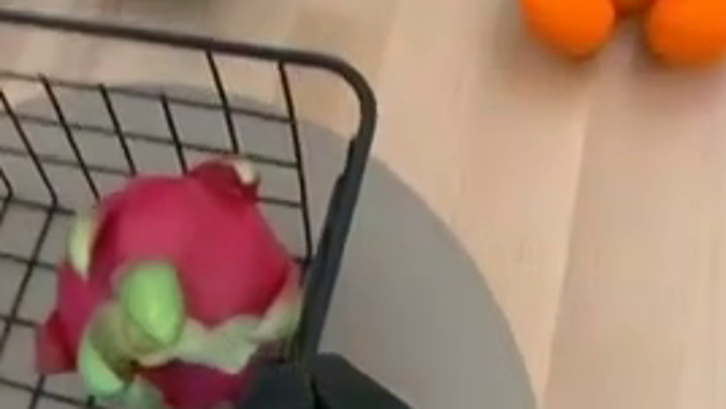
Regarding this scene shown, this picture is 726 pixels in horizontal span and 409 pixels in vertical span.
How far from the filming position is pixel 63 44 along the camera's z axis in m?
0.45

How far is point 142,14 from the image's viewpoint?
0.45 metres

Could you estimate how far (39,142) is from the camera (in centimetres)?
42.2

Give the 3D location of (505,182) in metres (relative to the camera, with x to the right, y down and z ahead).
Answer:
(0.060, -0.009, 0.401)

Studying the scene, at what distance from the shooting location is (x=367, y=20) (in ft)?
1.45

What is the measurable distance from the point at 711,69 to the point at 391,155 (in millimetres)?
144

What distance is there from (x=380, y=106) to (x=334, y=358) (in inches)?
12.78

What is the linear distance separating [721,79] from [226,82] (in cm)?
22.4

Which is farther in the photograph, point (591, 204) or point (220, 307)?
point (591, 204)

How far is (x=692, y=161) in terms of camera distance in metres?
0.40

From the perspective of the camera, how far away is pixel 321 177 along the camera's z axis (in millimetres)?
407

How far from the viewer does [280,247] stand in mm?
301

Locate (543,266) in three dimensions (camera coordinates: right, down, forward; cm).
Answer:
(7.3, 2.7, 38.3)

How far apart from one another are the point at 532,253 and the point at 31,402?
0.746 feet

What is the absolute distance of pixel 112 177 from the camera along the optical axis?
16.27 inches

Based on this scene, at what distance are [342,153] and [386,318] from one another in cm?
8.3

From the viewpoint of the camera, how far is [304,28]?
44.2cm

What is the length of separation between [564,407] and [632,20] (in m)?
0.18

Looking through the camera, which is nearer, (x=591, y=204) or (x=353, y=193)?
(x=353, y=193)

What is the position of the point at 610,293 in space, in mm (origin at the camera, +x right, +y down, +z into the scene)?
(99, 37, 377)

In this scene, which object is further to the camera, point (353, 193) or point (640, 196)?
point (640, 196)
